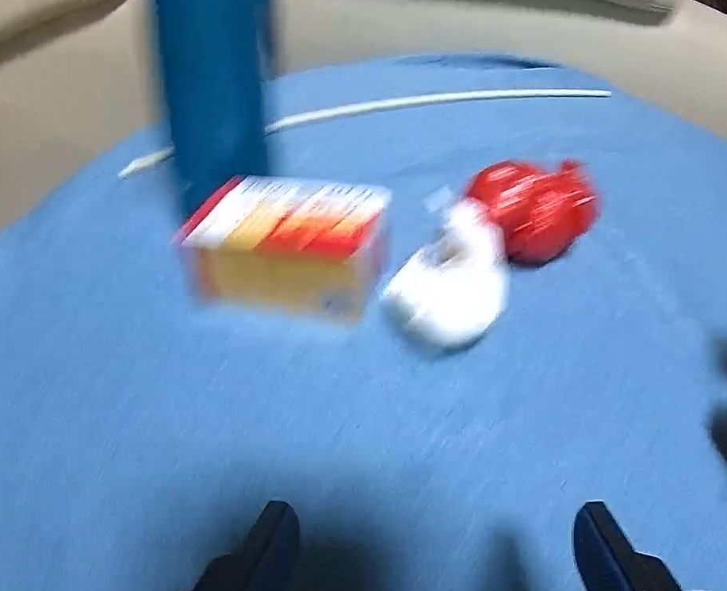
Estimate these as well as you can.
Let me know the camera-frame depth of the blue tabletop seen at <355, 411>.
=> 184 millimetres
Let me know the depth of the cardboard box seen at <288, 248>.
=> 188 millimetres
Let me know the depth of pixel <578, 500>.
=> 152 millimetres
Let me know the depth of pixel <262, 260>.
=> 192 millimetres
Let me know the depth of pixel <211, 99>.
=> 215 millimetres
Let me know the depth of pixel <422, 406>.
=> 185 millimetres
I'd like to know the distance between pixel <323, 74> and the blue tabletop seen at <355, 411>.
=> 442 millimetres
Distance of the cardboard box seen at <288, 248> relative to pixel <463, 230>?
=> 70 millimetres
